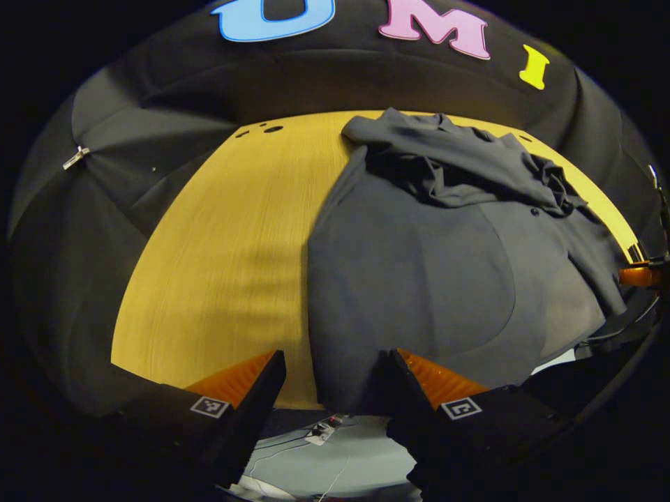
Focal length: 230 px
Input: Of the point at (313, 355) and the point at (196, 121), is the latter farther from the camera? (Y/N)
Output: Y
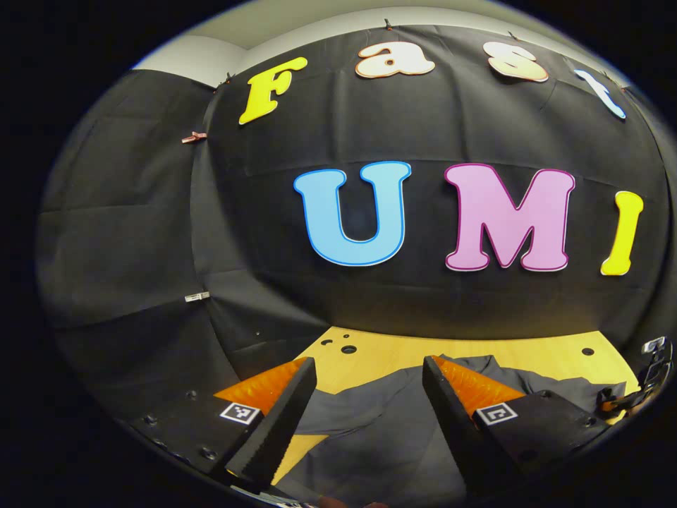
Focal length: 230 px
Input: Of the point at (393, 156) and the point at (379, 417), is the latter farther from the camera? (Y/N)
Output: N
